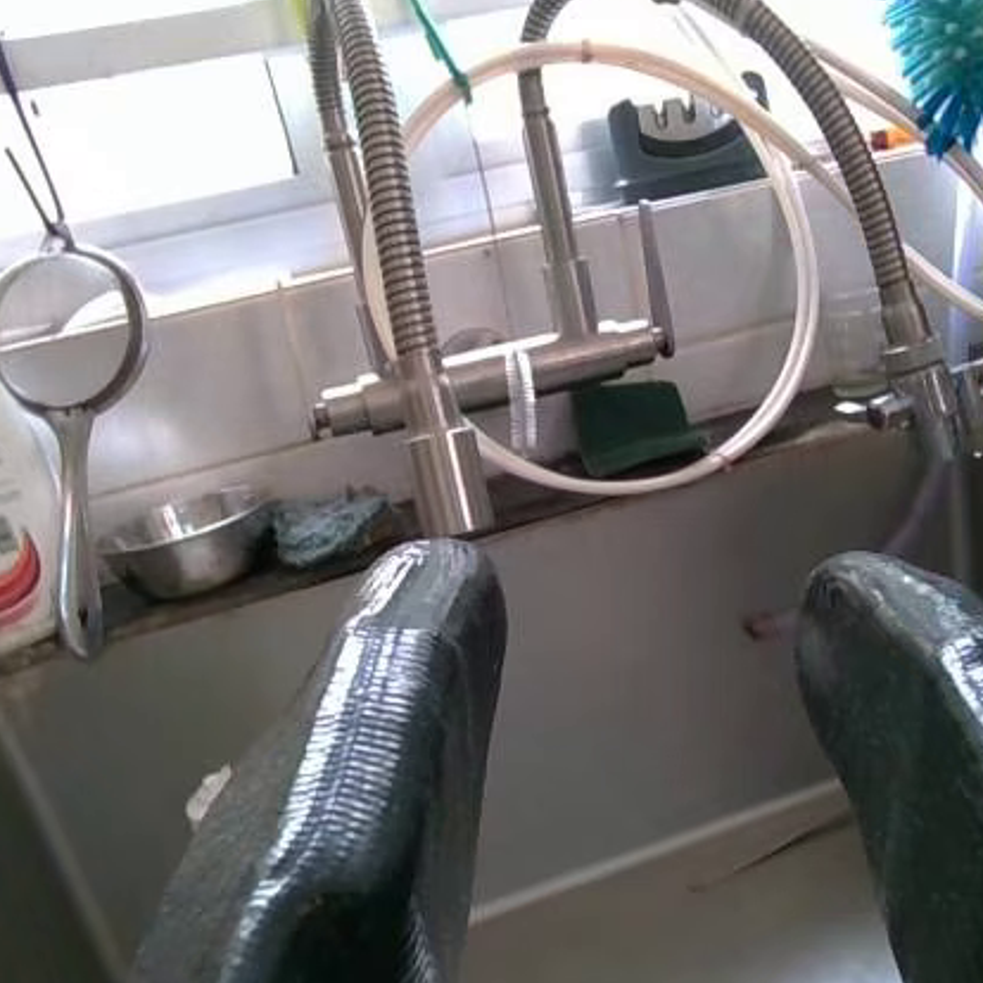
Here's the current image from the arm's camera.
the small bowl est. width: 0.075 m
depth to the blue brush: 0.390 m
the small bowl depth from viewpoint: 0.458 m
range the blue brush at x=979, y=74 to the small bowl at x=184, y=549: 0.412 m
